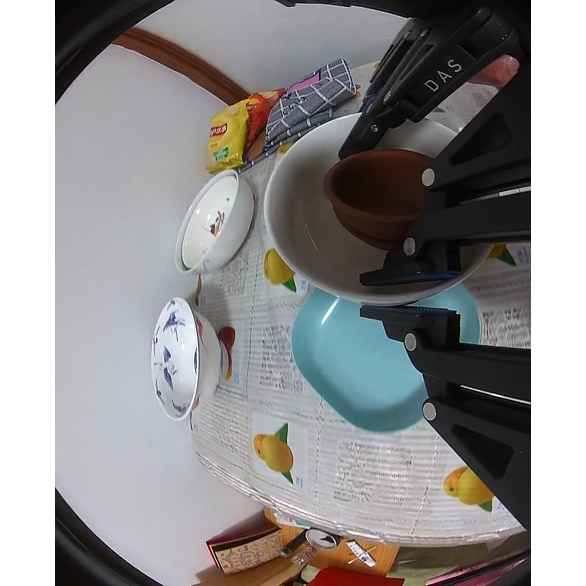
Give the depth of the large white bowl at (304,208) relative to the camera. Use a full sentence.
From where the picture was taken, the large white bowl at (304,208) is about 5.3 inches away.
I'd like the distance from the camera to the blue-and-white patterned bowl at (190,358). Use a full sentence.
The range from the camera to the blue-and-white patterned bowl at (190,358) is 13.5 inches.
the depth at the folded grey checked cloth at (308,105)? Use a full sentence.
The folded grey checked cloth at (308,105) has a depth from the camera of 11.3 inches.
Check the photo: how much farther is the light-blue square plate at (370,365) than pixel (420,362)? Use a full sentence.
Along the optical axis, the light-blue square plate at (370,365) is offset behind pixel (420,362) by 4.8 inches.
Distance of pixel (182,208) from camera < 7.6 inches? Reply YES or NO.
NO
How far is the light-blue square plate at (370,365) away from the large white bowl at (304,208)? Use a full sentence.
A string stretched from the light-blue square plate at (370,365) to the large white bowl at (304,208) would measure 5.6 inches.
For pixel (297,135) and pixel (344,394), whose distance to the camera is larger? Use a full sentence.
Looking at pixel (297,135) and pixel (344,394), the one further back is pixel (297,135).
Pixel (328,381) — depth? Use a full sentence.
The camera sees pixel (328,381) at a depth of 7.6 inches.
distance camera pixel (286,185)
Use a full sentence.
Pixel (286,185) is at a depth of 4.9 inches.
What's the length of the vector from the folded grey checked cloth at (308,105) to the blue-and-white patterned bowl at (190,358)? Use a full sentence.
The real-world distance between the folded grey checked cloth at (308,105) and the blue-and-white patterned bowl at (190,358) is approximately 19.1 inches.
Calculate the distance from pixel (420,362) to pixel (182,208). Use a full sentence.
As the crow flies, pixel (420,362) to pixel (182,208) is 20.1 inches.
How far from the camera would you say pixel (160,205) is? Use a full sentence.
Looking through the camera, pixel (160,205) is about 14.3 inches away.
